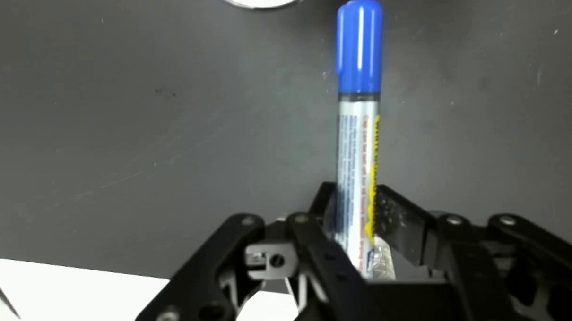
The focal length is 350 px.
So how far away from us is the marker near (358, 133) in this picture (mm)? Just the number.
=> 148
How much depth separates the spot at (539, 7) from the spot at (3, 12) (mm)? Just the number.
=> 70
Estimate depth: the spot at (414, 256). In mm, please. Just the number.
=> 105
i need the depth for the spot at (357, 280)
In mm, please. Just the number.
=> 87
Report the point-to-point distance between the marker near (358, 133) and the spot at (34, 121). In mm, please. Just the number.
=> 373
which one is more distant the spot at (270, 256) or the spot at (566, 75)
=> spot at (566, 75)
Determine whether the spot at (34, 121) is positioned at a distance of less than 800 mm from the camera.
=> Yes
